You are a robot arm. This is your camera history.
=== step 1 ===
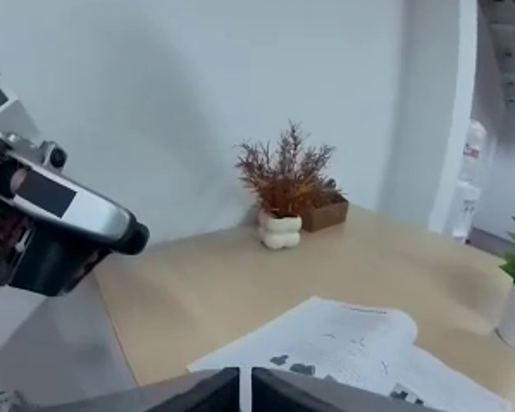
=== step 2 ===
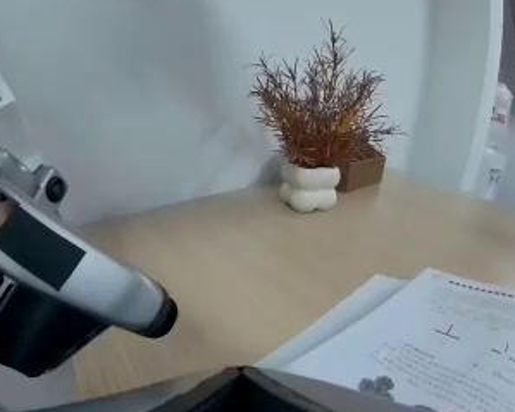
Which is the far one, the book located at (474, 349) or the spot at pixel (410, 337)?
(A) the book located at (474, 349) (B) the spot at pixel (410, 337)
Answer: (B)
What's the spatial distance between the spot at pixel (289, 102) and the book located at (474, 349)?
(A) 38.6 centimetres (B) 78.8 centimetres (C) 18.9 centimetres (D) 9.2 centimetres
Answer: (A)
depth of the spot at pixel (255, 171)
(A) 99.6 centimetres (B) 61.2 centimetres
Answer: (B)
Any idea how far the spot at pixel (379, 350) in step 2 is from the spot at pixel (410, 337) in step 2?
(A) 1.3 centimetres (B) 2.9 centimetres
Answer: (B)
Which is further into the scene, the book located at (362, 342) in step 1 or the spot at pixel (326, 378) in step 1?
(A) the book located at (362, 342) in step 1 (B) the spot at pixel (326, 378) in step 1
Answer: (A)
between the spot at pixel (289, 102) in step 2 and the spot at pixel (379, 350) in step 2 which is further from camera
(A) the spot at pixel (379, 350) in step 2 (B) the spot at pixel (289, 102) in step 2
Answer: (B)
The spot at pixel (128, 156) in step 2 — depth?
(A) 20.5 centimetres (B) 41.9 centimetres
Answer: (B)
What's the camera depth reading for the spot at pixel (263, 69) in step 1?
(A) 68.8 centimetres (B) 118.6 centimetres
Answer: (A)
